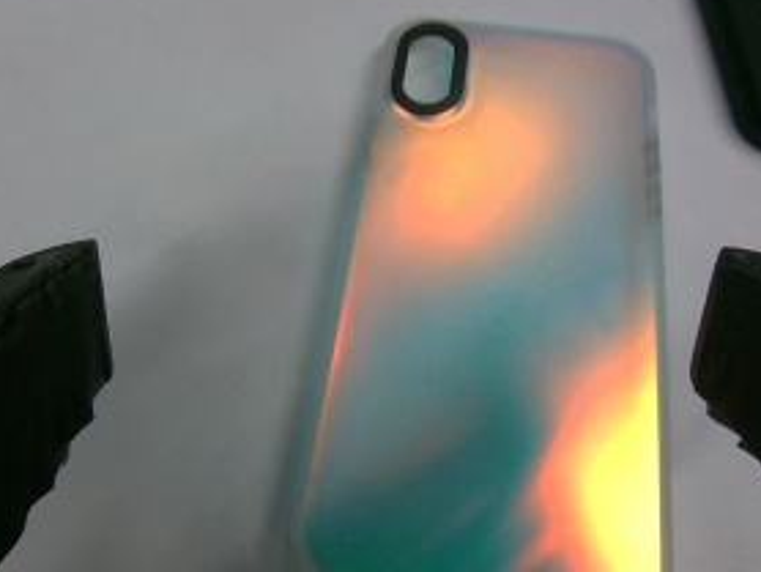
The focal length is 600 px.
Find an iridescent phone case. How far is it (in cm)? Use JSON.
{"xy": [480, 463], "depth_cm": 12.9}
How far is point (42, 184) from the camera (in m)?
0.158
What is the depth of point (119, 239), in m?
0.151
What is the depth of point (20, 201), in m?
0.156
